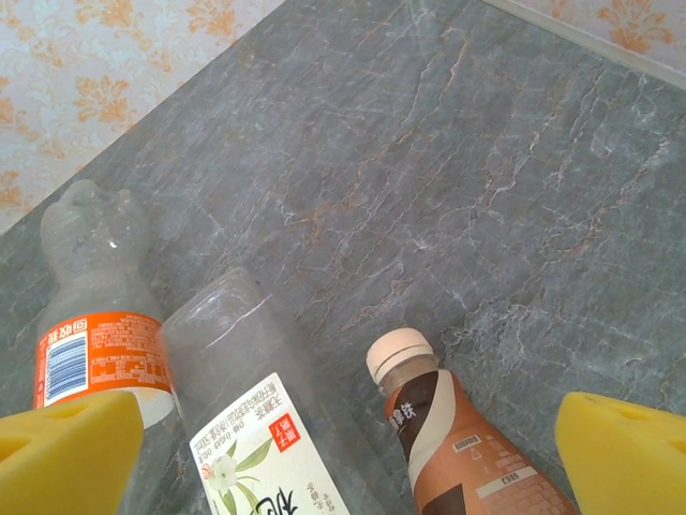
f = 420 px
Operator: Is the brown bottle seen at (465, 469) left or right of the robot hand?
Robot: right
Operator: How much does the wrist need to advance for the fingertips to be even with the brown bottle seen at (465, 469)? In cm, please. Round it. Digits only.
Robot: 3
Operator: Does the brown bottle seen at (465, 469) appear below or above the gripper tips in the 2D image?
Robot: below
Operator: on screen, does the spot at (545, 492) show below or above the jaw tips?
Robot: below
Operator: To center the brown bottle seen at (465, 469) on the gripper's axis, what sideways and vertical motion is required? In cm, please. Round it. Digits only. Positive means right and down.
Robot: (4, 6)
